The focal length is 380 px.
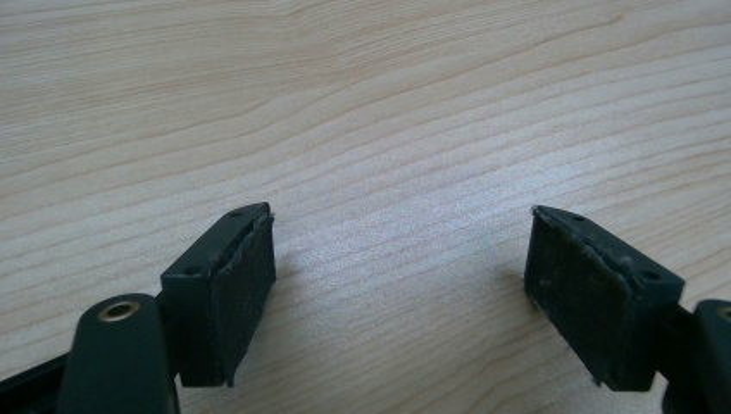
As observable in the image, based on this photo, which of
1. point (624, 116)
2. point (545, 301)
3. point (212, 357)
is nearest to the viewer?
point (212, 357)

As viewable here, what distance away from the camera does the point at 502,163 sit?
13.1 cm

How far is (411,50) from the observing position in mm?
158

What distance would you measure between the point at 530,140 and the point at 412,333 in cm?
8.2

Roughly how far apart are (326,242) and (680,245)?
0.364 feet

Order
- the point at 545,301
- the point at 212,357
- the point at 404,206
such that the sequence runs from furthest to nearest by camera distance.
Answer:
the point at 404,206
the point at 545,301
the point at 212,357

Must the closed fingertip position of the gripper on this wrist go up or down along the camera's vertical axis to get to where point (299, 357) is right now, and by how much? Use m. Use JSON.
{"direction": "down", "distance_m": 0.033}

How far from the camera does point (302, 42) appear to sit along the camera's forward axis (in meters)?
0.159

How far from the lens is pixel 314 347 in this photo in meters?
0.101

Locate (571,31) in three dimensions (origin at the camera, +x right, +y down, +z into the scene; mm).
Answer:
(93, -79, 167)

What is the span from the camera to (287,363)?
0.099 m

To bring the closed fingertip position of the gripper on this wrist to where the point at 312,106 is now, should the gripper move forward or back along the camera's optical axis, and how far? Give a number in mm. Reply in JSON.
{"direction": "forward", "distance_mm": 28}

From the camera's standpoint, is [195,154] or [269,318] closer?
[269,318]

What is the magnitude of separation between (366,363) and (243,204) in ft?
0.203

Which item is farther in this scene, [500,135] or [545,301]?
[500,135]

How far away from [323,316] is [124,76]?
0.124 meters

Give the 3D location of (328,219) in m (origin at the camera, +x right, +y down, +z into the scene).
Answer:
(-0.012, 0.004, 0.119)

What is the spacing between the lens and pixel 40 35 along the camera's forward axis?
15.6cm

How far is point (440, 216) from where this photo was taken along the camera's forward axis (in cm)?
12.1

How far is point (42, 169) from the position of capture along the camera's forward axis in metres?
0.125

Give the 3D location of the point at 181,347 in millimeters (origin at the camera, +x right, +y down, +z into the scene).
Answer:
(-31, 24, 63)

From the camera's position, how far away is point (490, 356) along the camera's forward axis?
0.101 meters

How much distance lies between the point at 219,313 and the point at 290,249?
2.02 inches

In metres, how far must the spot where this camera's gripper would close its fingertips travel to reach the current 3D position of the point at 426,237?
0.010

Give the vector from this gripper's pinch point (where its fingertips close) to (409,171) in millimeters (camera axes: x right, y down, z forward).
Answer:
(5, -20, 15)

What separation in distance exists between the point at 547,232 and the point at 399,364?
2.01 inches

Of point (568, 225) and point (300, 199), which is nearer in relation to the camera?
point (568, 225)
